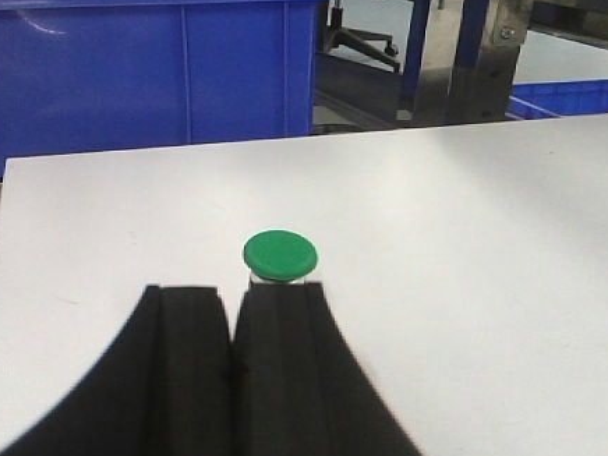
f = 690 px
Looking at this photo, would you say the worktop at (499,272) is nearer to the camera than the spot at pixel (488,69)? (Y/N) Y.
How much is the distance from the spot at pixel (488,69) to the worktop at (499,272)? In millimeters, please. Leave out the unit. 378
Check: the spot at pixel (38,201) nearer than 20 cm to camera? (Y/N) N.
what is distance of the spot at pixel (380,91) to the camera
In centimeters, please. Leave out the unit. 93.4
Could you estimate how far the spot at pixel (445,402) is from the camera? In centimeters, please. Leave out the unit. 37.0
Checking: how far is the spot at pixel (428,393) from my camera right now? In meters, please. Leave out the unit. 0.374
